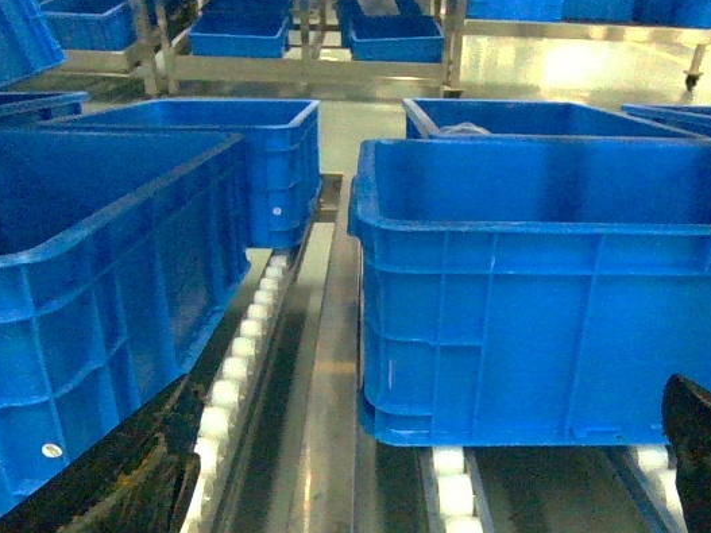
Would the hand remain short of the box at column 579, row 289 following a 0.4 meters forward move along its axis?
No
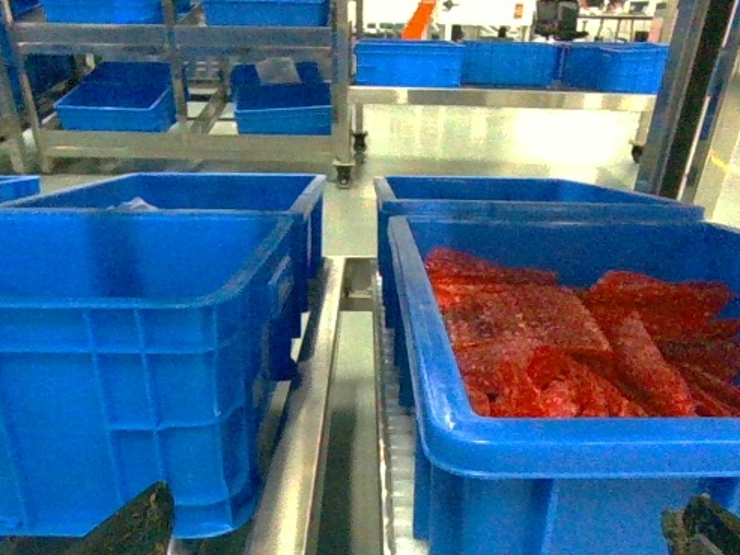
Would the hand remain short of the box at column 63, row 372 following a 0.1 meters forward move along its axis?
Yes
